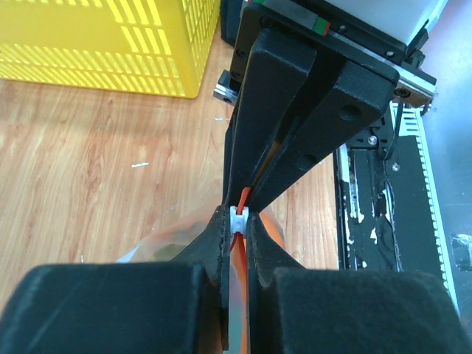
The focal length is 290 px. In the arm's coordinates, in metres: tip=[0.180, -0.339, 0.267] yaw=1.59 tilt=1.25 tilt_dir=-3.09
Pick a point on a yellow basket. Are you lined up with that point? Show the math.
Yellow basket: at (133, 46)
Where the gripper would land if lowered vertically: (257, 264)
Offset right in the picture: about -0.152 m
Offset up in the picture: about 0.248 m
Picture right, in the arm's axes = (cos(yaw), sin(yaw)) = (cos(1.59), sin(1.59)) = (-0.019, 1.000)
Picture up, in the arm's axes = (-sin(yaw), cos(yaw)) = (-1.000, -0.019)
Move = offset right * picture right + offset up * picture up = -0.152 * (-0.019, 1.000) + 0.248 * (-1.000, -0.019) = (-0.245, -0.157) m
Goal = tip + move = (0.180, -0.339) + (-0.245, -0.157) = (-0.065, -0.496) m
Length of the move = sqrt((-0.245)^2 + (-0.157)^2) = 0.291 m
Lined up (within 0.02 m)? 0.291 >= 0.02, so no
